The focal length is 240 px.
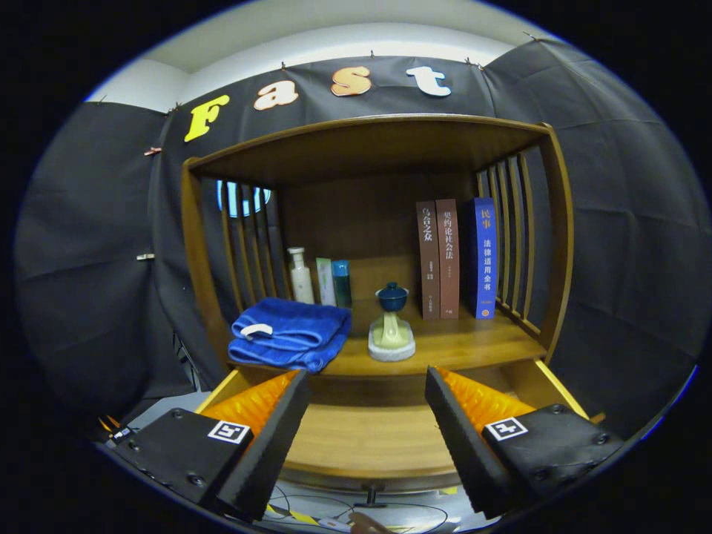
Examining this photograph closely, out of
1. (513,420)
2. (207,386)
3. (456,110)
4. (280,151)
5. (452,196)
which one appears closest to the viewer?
(513,420)

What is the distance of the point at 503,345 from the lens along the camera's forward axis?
0.313 metres

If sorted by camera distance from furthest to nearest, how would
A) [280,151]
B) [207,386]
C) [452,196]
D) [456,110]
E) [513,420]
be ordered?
[207,386]
[456,110]
[452,196]
[280,151]
[513,420]

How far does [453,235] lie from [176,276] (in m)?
1.332

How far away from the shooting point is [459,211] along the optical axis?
0.499 m

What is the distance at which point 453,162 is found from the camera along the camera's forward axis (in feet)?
1.442

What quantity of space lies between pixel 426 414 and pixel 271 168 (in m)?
0.573

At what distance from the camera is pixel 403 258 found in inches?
24.32

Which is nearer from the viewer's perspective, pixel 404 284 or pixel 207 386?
pixel 404 284

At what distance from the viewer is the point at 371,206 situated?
606mm

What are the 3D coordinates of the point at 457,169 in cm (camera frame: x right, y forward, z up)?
(23.7, 50.1, 27.1)

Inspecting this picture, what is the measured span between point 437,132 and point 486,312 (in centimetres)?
38.6

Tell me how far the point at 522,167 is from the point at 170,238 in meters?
1.449

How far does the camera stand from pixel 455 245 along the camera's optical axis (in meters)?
0.430

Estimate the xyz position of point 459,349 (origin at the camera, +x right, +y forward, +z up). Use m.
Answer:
(0.160, 0.333, -0.147)

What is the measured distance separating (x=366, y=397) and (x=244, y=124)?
54.52 inches

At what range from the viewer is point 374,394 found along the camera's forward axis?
15.43 inches

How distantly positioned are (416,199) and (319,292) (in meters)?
0.370

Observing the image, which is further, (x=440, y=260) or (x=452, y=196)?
(x=452, y=196)

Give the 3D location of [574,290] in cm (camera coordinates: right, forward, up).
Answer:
(79.0, 60.8, -8.6)

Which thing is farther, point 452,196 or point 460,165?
point 452,196

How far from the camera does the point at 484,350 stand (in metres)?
0.315

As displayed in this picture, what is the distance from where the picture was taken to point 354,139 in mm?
311
